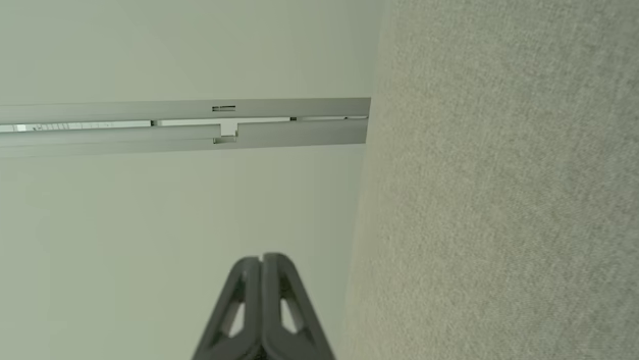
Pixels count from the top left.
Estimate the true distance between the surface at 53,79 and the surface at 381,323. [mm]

592 mm

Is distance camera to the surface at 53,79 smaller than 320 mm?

no

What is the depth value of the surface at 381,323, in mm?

387 mm

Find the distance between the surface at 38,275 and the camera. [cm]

82.3 cm

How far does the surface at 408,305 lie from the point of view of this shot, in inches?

13.2 in

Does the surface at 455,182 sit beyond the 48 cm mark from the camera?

no

